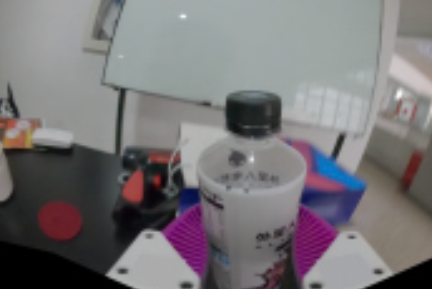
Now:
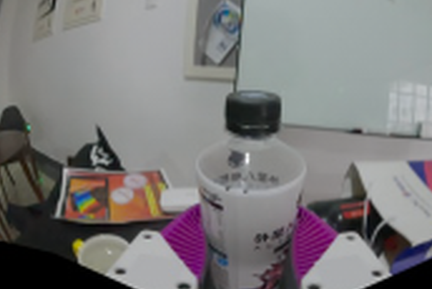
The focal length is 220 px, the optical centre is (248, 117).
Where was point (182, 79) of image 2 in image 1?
[79, 50]
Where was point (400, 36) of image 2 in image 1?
[269, 25]
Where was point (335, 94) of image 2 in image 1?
[190, 69]
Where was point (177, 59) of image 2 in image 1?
[79, 31]
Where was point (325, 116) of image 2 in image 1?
[178, 88]
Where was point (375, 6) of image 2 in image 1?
out of view
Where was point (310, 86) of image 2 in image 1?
[168, 60]
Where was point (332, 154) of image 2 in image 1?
hidden
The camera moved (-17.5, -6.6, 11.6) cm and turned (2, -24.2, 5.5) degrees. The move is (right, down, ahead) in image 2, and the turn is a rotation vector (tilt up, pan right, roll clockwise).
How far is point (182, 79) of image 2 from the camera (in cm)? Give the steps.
Match in image 1: (79, 50)
Lens distortion: too large to triangulate
Depth by eye ≈ 119.1 cm
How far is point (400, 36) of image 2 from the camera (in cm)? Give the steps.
Match in image 1: (269, 25)
Lens distortion: too large to triangulate
Depth by eye ≈ 61.2 cm
